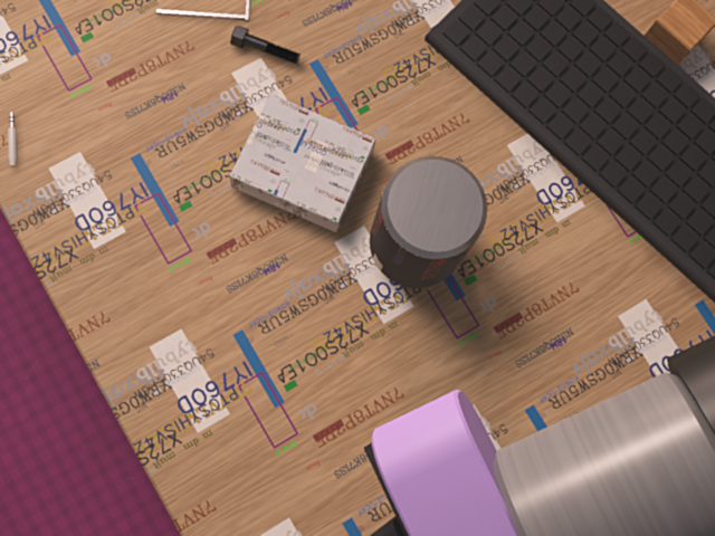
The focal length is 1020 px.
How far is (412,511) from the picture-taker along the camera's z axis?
37.2 cm

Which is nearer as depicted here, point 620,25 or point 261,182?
point 261,182

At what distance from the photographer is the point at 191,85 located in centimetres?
82.4

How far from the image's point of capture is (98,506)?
142.1cm

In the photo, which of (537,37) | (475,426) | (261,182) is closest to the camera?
(475,426)

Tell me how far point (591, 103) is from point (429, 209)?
0.211 metres

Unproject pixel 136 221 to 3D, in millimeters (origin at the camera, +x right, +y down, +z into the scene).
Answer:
(-172, -36, 796)

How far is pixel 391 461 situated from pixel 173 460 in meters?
0.416

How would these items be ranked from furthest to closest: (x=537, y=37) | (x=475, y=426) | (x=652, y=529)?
1. (x=537, y=37)
2. (x=475, y=426)
3. (x=652, y=529)

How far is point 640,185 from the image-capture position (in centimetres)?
81.4

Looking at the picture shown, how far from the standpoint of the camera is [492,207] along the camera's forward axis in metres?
0.819

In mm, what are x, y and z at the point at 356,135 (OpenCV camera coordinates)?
(0, -103, 794)

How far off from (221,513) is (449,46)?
0.410 m

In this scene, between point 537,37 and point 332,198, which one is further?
point 537,37

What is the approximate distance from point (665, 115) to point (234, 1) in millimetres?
365

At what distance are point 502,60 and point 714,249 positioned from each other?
0.746 ft

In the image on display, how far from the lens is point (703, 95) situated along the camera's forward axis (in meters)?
0.838

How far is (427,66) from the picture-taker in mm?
842

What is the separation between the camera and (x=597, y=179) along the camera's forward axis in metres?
0.816

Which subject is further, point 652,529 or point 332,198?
point 332,198

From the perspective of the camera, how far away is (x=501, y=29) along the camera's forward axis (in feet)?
2.751

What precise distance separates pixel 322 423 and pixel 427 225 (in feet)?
0.595

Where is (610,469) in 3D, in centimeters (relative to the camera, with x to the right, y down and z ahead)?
(8.8, 7.0, 35.6)
